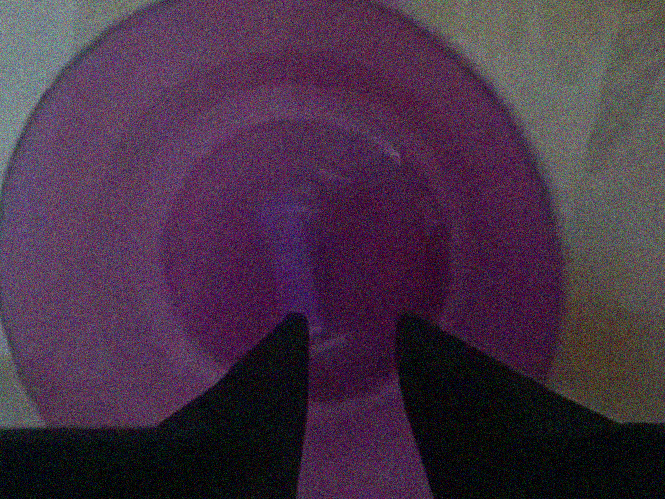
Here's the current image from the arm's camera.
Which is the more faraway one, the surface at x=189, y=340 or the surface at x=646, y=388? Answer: The surface at x=189, y=340, I'd say.
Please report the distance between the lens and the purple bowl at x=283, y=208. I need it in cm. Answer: That's 13.6 centimetres.
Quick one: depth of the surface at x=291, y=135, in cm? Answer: 13.4 centimetres or so.
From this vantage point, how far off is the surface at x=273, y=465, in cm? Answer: 6.2 centimetres from the camera.
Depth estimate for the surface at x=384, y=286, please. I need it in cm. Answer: Somewhere near 13.4 centimetres.
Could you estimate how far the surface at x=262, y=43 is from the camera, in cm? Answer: 13.6 centimetres from the camera.
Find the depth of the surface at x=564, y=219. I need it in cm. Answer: It's 12.5 centimetres away.
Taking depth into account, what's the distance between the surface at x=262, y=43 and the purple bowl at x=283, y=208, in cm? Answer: Somewhere around 5.1 centimetres.
